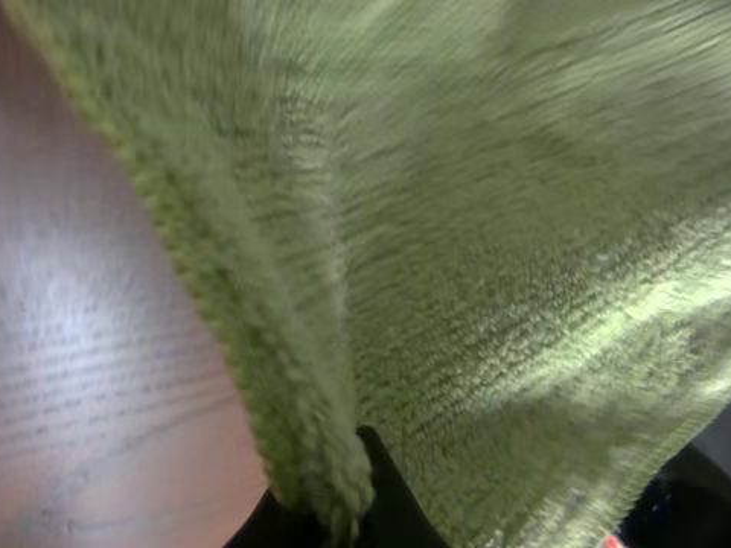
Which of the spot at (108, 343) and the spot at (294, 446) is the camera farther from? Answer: The spot at (108, 343) sits farther back.
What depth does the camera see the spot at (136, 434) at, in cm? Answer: 19.2 cm, roughly.
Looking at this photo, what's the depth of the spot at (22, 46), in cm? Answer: 10.8 cm or so.
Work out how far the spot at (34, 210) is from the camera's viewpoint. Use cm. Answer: Roughly 12.8 cm.
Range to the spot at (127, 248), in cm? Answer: I'd estimate 14.9 cm.
